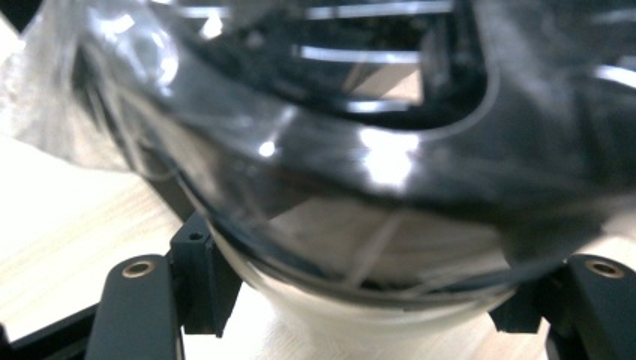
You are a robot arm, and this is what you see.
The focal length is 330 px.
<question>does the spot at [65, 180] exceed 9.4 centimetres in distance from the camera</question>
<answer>Yes.</answer>
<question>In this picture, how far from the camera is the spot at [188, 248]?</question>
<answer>About 7.1 centimetres from the camera.</answer>
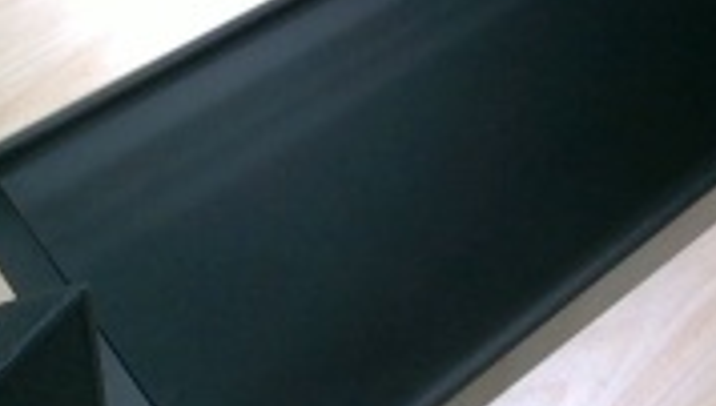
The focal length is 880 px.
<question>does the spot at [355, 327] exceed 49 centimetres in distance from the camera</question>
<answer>No.</answer>
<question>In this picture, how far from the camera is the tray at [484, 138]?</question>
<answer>About 35.3 centimetres from the camera.</answer>
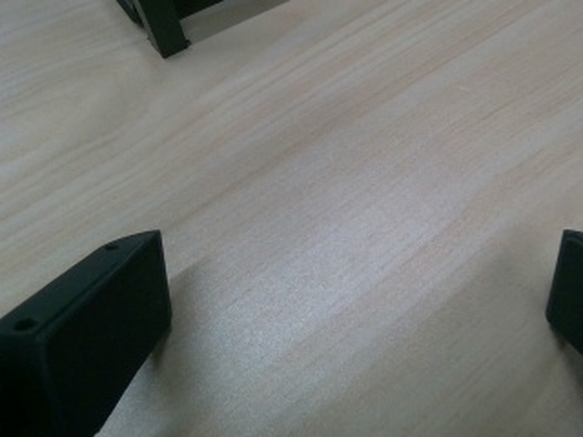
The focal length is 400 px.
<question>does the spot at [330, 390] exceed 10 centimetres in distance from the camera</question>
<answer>No.</answer>
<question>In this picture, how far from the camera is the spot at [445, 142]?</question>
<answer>About 11.1 centimetres from the camera.</answer>
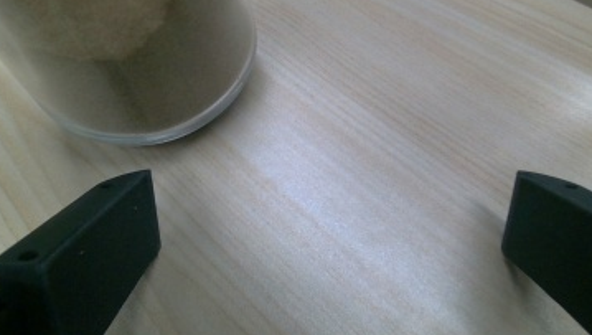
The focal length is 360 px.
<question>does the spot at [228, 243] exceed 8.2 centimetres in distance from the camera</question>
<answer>Yes.</answer>
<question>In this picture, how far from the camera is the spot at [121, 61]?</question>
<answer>About 11.3 centimetres from the camera.</answer>
